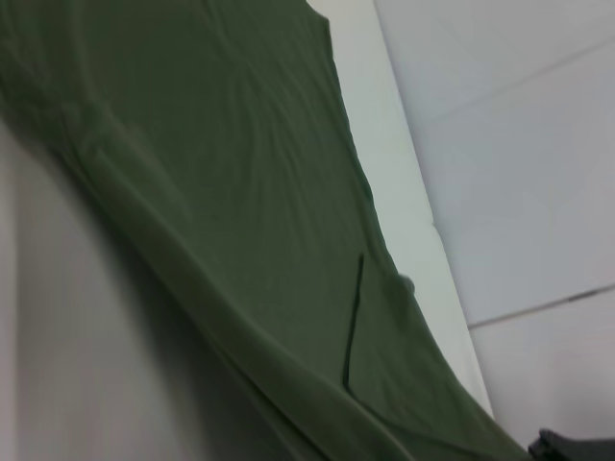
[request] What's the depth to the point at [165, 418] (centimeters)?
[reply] 30.2
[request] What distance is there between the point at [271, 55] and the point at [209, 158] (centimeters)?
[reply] 22.3
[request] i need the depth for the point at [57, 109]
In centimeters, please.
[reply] 30.4
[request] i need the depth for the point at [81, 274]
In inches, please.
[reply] 11.2
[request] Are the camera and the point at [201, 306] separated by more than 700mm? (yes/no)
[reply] No
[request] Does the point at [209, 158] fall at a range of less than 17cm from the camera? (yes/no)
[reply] No
